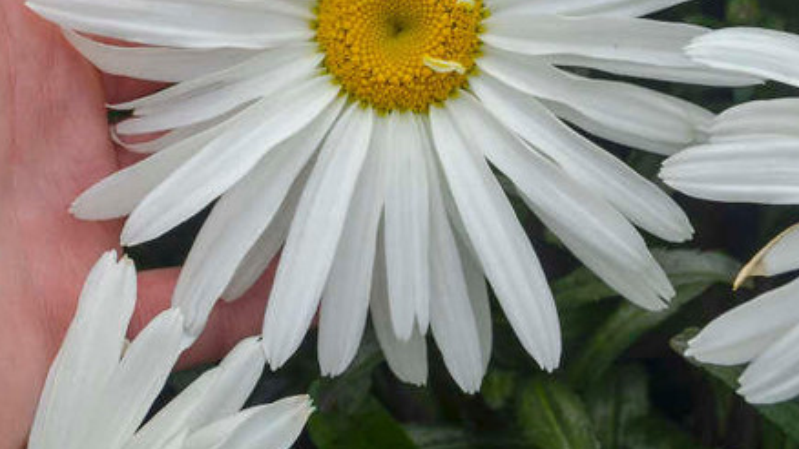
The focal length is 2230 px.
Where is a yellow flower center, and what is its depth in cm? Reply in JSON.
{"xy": [400, 28], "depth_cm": 39.4}
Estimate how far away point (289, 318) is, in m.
0.373
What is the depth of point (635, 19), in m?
0.372
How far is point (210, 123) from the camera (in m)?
0.393
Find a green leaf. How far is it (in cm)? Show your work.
Position in the image: (643, 320)
Opposite edges: (570, 376), (721, 254)
Span in pixels = √((721 - 570)² + (376 - 254)²) = 194 px
True span ≈ 3.7 cm
Depth = focal length × true span / span in pixels = 2230 × 3.7 / 194 = 42.5 cm
